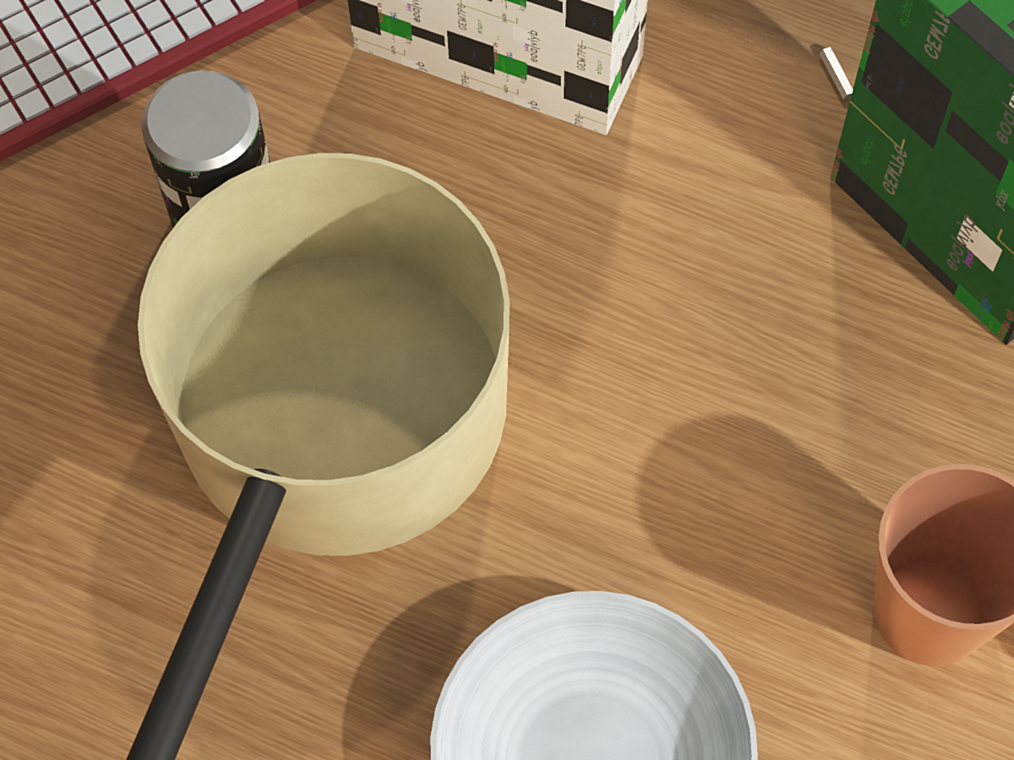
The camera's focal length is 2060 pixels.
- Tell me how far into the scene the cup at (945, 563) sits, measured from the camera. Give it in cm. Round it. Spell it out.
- one hundred sixteen centimetres
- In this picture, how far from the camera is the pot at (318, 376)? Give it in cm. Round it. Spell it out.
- one hundred twenty-one centimetres
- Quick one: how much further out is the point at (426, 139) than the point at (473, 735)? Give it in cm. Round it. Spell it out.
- eighteen centimetres
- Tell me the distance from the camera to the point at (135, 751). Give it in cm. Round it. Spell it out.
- ninety-eight centimetres
